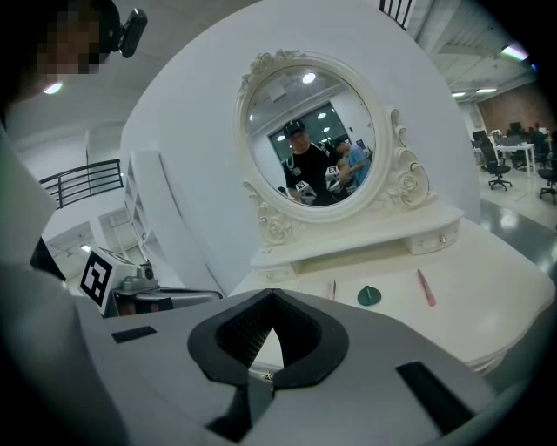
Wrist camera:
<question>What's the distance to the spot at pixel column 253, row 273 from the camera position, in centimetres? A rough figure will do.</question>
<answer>65 cm</answer>
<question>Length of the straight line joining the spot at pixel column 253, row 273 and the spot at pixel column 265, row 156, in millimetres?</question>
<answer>562 mm</answer>
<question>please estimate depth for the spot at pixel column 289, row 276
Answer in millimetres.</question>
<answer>467 mm</answer>
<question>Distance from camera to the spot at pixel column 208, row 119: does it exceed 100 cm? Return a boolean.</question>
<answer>False</answer>
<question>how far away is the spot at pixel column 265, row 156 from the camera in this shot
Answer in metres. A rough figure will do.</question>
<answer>0.52 m</answer>
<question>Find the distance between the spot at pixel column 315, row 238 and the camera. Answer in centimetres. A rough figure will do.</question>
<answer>51 cm</answer>
